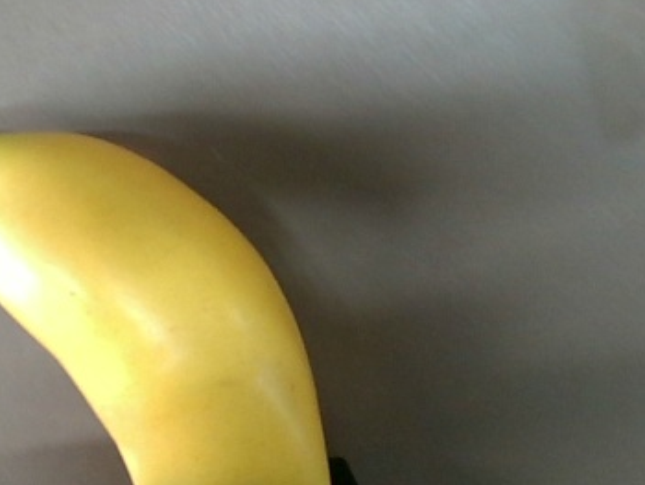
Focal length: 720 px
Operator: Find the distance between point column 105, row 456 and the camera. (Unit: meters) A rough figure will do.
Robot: around 0.16m
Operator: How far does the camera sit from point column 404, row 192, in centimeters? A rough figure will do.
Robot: around 14cm
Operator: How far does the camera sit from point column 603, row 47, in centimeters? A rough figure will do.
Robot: around 14cm
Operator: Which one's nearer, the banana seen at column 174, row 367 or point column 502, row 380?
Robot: the banana seen at column 174, row 367
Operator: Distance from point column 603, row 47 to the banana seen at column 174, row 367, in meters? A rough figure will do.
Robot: around 0.10m
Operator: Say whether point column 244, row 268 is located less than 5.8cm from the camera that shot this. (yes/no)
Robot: no
